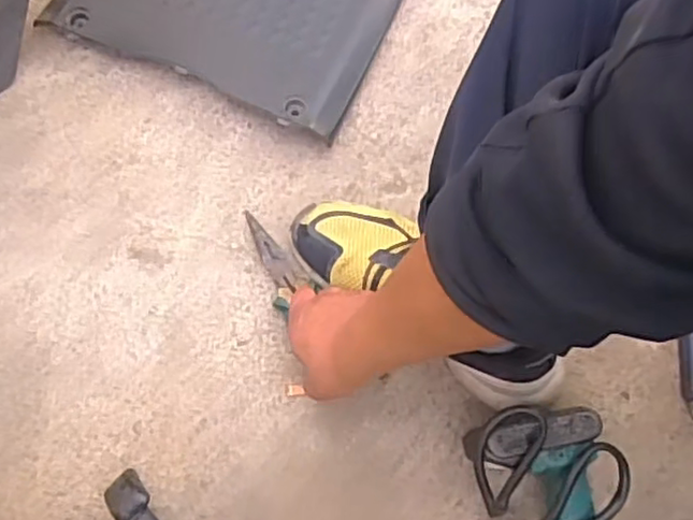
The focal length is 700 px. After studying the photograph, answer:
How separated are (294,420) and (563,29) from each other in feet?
1.36

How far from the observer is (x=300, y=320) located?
59.9 cm

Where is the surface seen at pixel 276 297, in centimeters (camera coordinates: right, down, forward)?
(-6.9, 3.6, 67.1)

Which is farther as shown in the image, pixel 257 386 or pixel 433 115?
pixel 433 115

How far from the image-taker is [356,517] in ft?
2.02

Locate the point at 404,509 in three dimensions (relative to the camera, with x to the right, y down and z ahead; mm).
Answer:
(49, 218, 622)

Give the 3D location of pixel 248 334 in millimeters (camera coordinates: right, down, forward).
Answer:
(-96, 72, 670)

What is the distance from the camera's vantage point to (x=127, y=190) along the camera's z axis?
71.4 centimetres

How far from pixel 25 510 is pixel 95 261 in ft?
0.78

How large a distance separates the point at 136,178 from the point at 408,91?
1.009 ft

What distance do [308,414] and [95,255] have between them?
0.27 m

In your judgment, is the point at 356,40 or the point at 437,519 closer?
the point at 437,519

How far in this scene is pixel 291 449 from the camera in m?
0.64

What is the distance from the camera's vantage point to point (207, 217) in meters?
0.71

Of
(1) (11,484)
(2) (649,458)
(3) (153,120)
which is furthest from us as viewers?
(3) (153,120)

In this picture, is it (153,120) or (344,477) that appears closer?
(344,477)

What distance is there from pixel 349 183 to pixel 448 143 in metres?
0.27

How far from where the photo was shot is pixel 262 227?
71.4cm

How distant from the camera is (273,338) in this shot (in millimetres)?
671

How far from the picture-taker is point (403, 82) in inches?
30.65

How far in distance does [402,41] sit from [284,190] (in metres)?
0.23

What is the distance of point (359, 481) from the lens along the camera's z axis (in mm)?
628

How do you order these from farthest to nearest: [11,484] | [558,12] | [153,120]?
[153,120] > [11,484] > [558,12]
